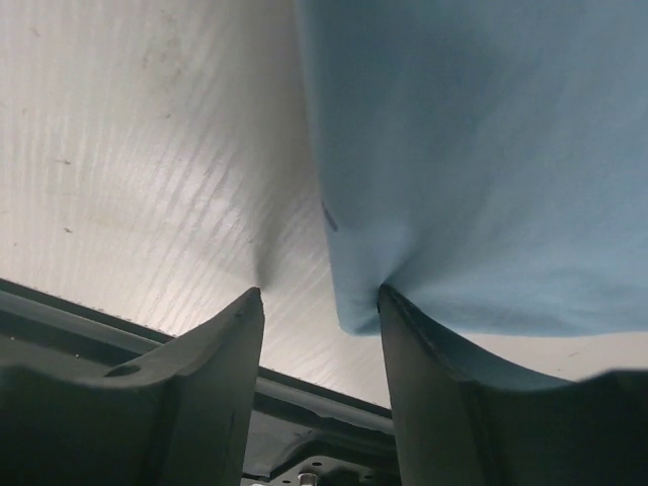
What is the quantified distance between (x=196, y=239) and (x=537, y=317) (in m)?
0.130

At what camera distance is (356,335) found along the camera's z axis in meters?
0.166

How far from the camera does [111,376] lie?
0.230ft

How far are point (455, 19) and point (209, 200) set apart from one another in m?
0.082

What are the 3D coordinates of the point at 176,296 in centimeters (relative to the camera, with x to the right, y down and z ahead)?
(-5.8, 1.9, 15.4)

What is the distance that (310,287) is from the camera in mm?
148

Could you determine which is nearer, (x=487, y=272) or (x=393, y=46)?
(x=393, y=46)

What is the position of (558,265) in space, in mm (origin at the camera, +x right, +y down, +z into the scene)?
(79, 6, 133)

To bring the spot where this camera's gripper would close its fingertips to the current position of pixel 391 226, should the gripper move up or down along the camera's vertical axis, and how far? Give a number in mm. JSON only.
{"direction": "up", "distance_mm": 25}

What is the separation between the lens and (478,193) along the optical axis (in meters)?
0.116

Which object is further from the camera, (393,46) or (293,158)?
(293,158)

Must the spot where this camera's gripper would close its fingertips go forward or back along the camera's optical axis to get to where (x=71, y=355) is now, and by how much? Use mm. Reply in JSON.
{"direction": "forward", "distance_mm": 33}

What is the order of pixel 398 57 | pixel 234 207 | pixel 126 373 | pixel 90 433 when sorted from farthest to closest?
pixel 234 207
pixel 398 57
pixel 126 373
pixel 90 433

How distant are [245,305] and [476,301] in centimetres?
8.6

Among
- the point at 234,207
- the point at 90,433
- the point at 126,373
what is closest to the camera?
the point at 90,433

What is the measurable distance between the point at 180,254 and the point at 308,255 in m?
0.045

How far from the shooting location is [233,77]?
0.317 feet

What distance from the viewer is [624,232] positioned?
12.3 cm

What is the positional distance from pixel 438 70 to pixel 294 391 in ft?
0.548

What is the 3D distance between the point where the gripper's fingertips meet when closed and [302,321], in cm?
2.0

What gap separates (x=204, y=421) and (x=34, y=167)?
9.5cm

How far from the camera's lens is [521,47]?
0.089 metres

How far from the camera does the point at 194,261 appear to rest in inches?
5.56

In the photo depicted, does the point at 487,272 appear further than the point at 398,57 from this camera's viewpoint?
Yes

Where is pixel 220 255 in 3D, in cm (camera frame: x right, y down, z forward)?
(-3.7, 0.3, 13.9)

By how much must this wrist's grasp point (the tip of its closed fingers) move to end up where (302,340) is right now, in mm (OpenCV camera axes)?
(-9, 23, 23)

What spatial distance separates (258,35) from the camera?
0.295 feet
